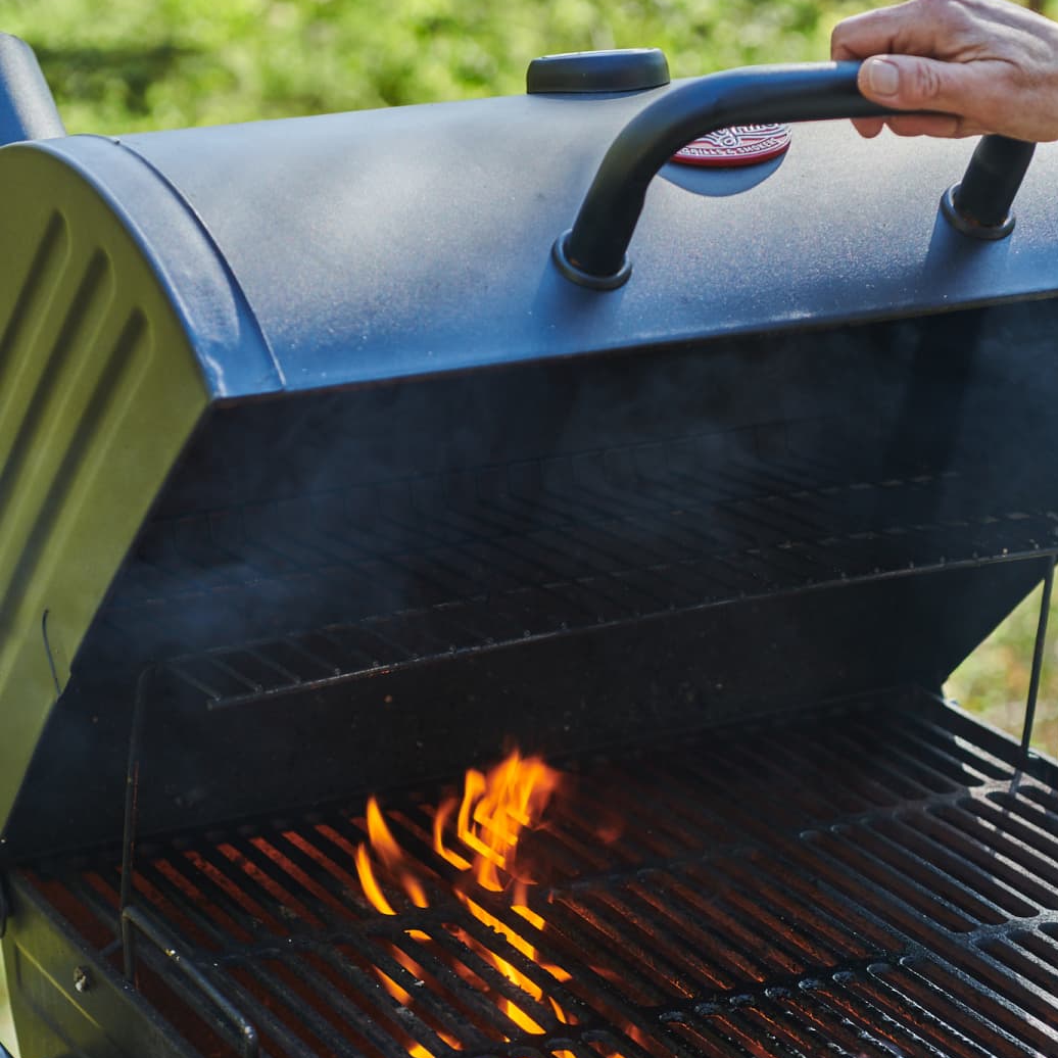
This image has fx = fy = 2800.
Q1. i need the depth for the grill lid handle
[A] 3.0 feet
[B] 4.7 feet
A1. B

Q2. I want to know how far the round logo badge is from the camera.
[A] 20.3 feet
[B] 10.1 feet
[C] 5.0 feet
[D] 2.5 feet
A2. C

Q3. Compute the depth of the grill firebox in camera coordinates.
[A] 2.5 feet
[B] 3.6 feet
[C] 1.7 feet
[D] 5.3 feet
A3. D

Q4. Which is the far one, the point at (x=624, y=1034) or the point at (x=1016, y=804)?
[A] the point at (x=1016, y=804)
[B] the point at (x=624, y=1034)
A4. A

